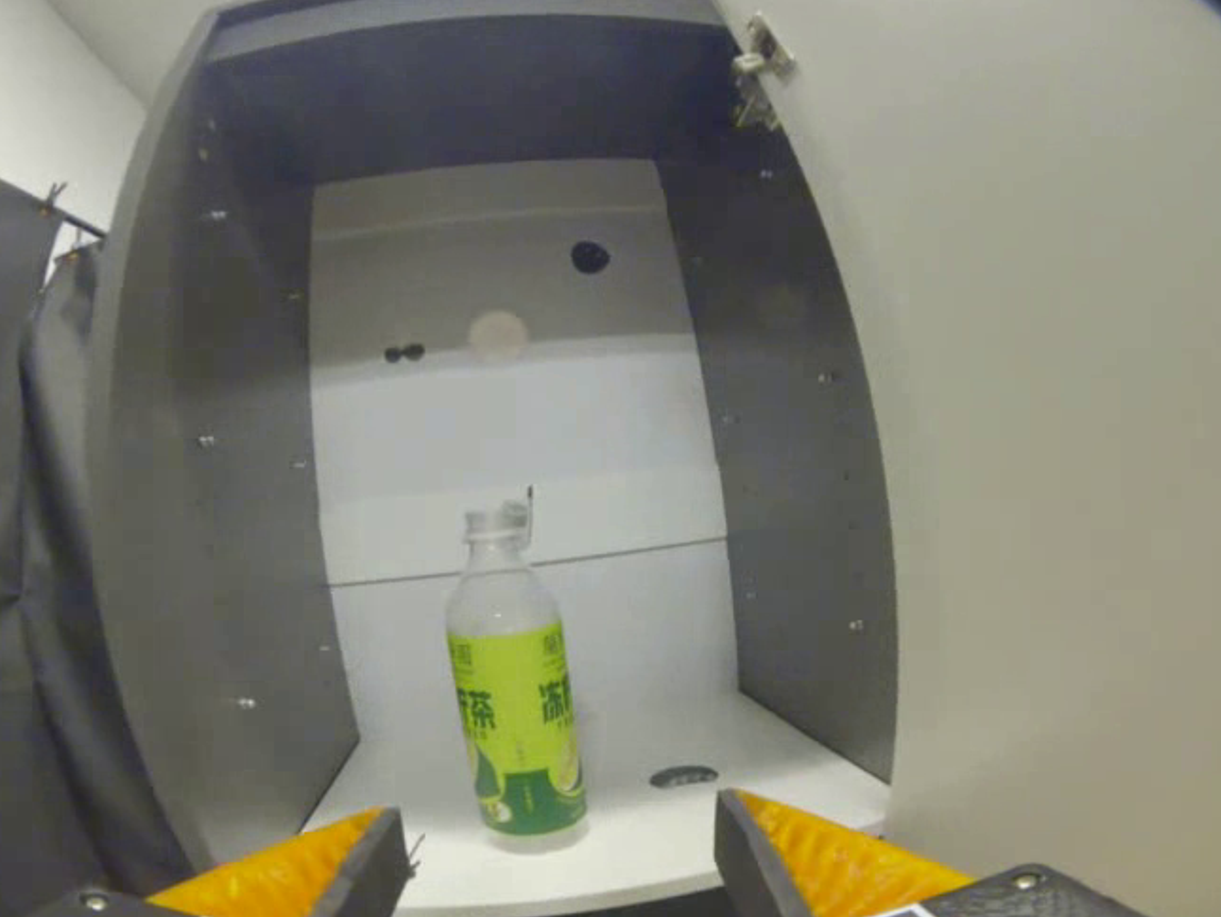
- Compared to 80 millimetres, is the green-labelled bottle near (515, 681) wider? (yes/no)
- No.
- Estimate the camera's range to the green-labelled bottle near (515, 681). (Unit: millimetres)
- 299 millimetres.
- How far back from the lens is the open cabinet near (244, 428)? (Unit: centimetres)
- 36.9 centimetres.
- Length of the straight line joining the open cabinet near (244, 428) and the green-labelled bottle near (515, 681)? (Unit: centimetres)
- 25.5 centimetres.
